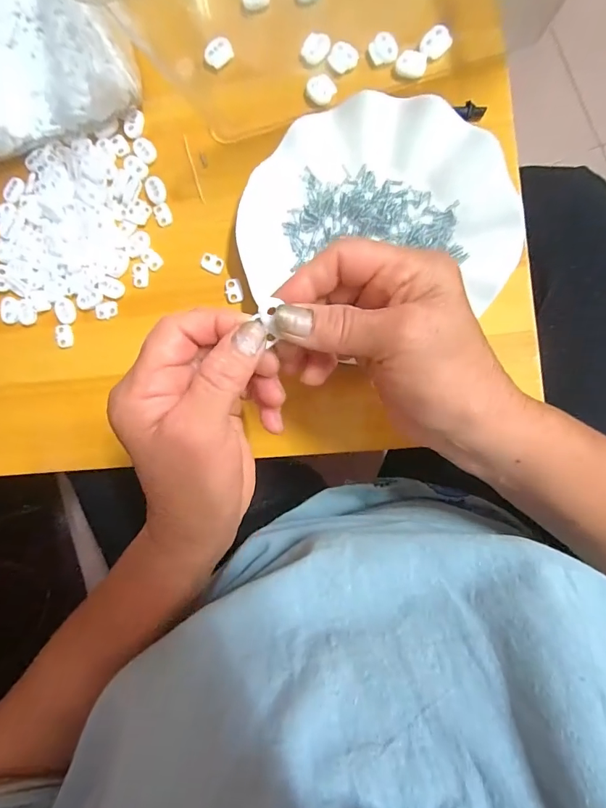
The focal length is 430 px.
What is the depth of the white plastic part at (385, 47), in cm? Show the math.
Edge pixels: (383, 31), (383, 66)
True size: about 2.5 cm
Size in the image = 66 - 31 = 35 px
Distance = focal length * true size / size in the image = 430 * 2.5 / 35 = 30.7 cm
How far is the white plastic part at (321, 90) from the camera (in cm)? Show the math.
Edge pixels: (320, 74), (320, 107)
True size: about 2.6 cm
Size in the image = 107 - 74 = 33 px
Distance = focal length * true size / size in the image = 430 * 2.6 / 33 = 33.9 cm
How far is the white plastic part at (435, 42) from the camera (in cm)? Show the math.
Edge pixels: (446, 27), (422, 53)
True size: about 2.6 cm
Size in the image = sqrt((446 - 422)^2 + (53 - 27)^2) = 35 px
Distance = focal length * true size / size in the image = 430 * 2.6 / 35 = 31.9 cm
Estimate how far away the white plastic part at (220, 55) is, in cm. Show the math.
Edge pixels: (205, 64), (230, 43)
True size: about 2.7 cm
Size in the image = sqrt((230 - 205)^2 + (64 - 43)^2) = 33 px
Distance = focal length * true size / size in the image = 430 * 2.7 / 33 = 35.2 cm
